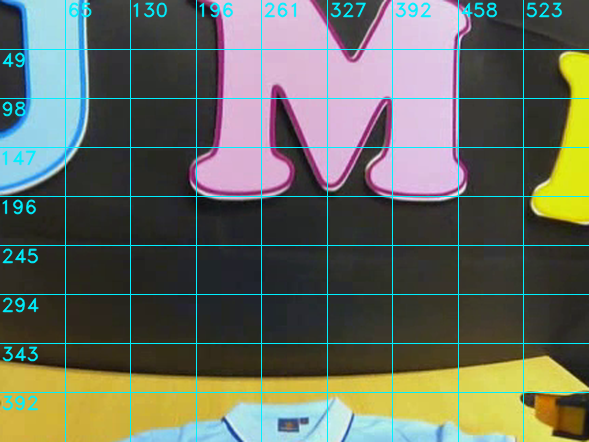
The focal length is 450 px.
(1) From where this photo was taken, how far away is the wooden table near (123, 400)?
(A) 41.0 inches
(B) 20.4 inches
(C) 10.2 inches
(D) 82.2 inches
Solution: B
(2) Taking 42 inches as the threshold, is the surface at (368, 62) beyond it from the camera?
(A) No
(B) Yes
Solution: A
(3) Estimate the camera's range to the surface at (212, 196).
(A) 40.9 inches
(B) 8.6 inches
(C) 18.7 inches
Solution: C
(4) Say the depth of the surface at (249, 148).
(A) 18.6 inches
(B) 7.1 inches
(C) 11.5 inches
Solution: A
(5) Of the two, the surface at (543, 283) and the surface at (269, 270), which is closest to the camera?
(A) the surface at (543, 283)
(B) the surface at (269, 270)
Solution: B
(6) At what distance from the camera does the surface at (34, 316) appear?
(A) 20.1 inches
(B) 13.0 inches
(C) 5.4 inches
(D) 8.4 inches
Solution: A
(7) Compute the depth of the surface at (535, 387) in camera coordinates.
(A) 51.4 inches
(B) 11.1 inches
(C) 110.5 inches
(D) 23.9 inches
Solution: D
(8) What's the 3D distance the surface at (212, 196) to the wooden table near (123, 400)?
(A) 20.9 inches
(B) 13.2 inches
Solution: B
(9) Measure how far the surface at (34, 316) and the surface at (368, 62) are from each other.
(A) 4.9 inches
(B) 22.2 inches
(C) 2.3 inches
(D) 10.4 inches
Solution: B
